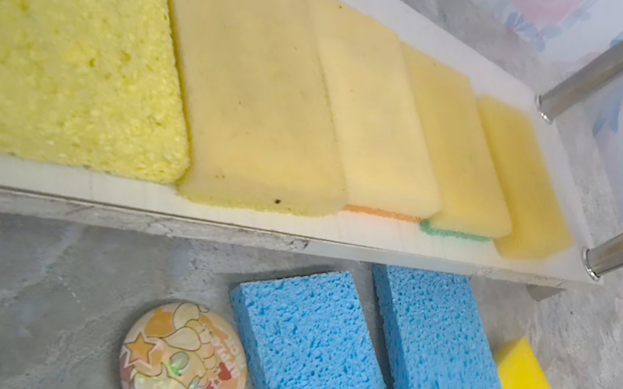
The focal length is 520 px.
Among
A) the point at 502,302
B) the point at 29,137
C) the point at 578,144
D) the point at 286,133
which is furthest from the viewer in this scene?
the point at 578,144

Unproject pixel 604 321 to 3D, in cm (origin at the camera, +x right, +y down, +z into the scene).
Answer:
(34.4, 13.9, 54.2)

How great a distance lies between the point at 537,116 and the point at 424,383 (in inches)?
11.86

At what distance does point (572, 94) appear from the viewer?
473mm

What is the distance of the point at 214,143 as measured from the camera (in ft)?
0.724

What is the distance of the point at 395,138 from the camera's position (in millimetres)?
291

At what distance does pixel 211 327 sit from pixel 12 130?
0.391 feet

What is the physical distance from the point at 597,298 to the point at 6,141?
0.567 meters

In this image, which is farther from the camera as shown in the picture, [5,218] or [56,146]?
[5,218]

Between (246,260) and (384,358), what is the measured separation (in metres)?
0.105

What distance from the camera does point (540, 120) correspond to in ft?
1.604

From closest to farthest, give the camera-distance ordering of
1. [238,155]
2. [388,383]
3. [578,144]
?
[238,155] → [388,383] → [578,144]

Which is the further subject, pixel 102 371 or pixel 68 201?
pixel 102 371

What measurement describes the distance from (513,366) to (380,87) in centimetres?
22.0

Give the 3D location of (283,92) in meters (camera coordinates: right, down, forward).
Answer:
(-0.009, -0.041, 0.256)

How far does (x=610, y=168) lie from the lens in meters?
0.824

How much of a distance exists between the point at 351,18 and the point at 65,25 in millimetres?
151

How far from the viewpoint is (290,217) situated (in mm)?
250

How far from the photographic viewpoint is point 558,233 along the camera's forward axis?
355mm

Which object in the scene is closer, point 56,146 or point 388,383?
point 56,146

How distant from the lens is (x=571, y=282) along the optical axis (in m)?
0.401

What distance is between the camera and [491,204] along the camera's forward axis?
32.5cm

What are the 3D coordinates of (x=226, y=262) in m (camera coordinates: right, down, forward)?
(-0.042, 0.036, 0.304)
